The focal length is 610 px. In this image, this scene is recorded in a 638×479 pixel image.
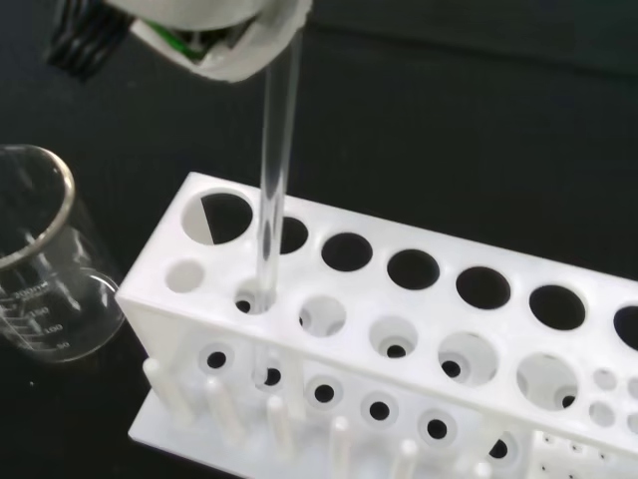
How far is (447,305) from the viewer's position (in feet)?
0.779

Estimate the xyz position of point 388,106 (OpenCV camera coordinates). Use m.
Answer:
(0.047, -0.094, 0.428)

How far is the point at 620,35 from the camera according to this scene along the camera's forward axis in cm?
46.8

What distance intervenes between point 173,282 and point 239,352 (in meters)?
0.079

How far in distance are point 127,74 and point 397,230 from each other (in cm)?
28.6

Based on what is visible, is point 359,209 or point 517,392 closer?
point 517,392

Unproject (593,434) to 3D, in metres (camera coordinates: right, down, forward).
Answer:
(0.092, 0.066, 0.209)

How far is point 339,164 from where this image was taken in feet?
1.307

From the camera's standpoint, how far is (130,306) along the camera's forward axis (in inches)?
9.75

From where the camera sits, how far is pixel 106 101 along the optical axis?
435 mm

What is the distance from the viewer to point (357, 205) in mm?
379

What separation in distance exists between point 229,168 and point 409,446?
0.232 metres

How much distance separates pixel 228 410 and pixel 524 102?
0.299 m

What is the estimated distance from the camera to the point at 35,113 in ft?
1.408

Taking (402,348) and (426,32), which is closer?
(402,348)

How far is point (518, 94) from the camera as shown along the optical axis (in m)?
0.433

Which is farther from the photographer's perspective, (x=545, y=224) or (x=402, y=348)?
(x=545, y=224)
